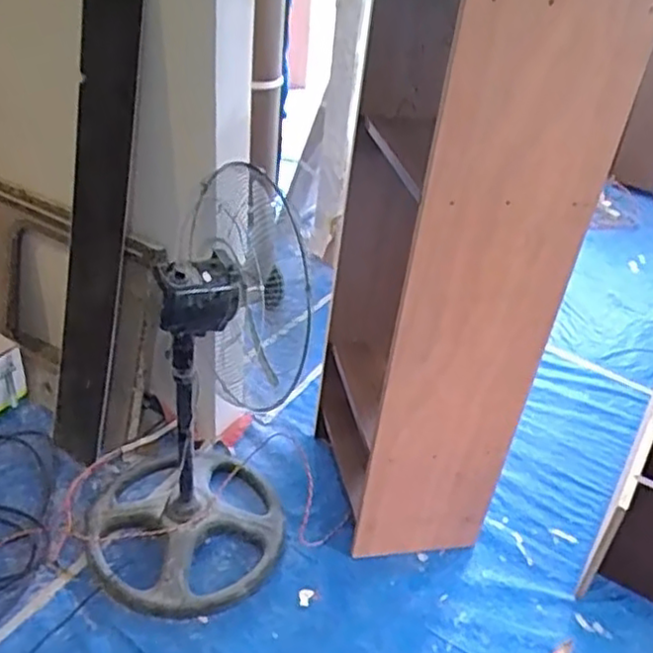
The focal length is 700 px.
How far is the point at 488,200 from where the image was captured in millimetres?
1200

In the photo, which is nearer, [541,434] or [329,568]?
[329,568]

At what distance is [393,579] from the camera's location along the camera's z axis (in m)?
1.699

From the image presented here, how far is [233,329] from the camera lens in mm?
1403

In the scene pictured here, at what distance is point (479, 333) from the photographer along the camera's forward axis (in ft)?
4.565

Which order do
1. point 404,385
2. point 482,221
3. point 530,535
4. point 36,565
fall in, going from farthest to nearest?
point 530,535
point 36,565
point 404,385
point 482,221

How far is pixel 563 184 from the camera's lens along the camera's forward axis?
120.9 cm

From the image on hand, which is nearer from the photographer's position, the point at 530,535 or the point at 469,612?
the point at 469,612

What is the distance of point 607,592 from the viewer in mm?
1697

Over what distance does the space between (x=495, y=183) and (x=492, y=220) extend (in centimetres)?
7.2

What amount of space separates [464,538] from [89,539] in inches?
35.83

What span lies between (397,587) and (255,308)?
2.564 ft

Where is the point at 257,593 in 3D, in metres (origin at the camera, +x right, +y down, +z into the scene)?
(-0.159, 0.614, 1.623)

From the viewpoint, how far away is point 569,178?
1.204 metres

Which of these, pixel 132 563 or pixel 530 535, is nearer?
pixel 132 563

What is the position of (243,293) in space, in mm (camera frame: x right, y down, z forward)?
(-158, -63, 1346)

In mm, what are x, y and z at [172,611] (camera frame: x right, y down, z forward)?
(-344, 639, 1572)

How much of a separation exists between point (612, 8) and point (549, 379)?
147.8 centimetres

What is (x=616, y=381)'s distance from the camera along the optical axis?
2.454m

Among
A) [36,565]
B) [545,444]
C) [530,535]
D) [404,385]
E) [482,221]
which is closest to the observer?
[482,221]

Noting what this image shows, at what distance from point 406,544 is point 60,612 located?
81.5cm

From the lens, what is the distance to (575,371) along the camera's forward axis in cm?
243.7

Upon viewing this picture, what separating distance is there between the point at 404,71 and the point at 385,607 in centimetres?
119.2
